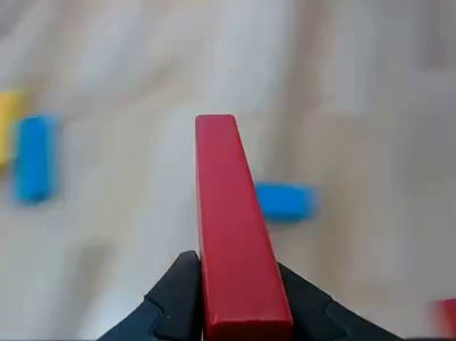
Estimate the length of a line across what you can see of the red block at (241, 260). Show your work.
Physical size ≈ 1.5 cm
Edge pixels: (201, 262), (274, 259)
Size in pixels = √((274 - 201)² + (262 - 259)²) = 73 px
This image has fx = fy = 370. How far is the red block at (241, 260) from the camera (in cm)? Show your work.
Distance = focal length · physical size / size in pixels = 370 · 1.5 / 73 = 7.6 cm
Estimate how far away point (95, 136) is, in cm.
32.3
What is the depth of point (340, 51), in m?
0.366
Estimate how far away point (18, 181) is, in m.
0.292
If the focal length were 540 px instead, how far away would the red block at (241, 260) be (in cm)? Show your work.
Distance = focal length · physical size / size in pixels = 540 · 1.5 / 73 = 11.1 cm
